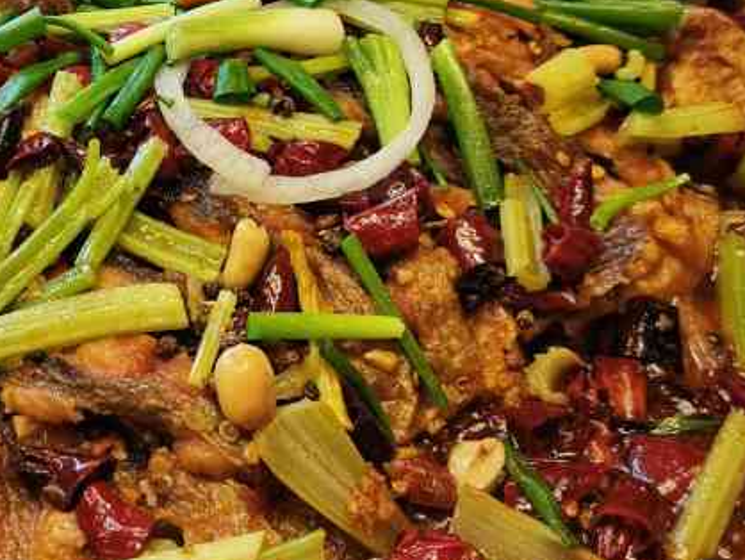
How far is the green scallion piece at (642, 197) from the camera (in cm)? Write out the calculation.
Opposite edges: (592, 226), (687, 173)
True span ≈ 2.3 cm
Apparent span = √((687 - 592)² + (226 - 173)²) = 109 px
Focal length ≈ 1250 px
Distance from the camera = focal length × true span / apparent span = 1250 × 2.3 / 109 = 26.4 cm
